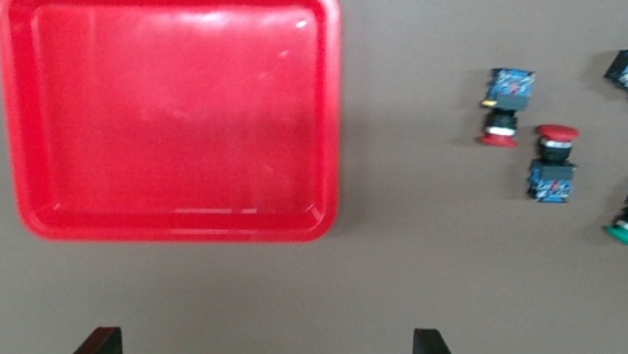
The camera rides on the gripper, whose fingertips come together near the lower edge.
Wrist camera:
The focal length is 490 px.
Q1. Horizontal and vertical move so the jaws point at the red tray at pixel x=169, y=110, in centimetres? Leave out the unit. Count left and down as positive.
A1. 12.7, -7.6

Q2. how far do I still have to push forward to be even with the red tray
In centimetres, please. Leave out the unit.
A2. 36.1

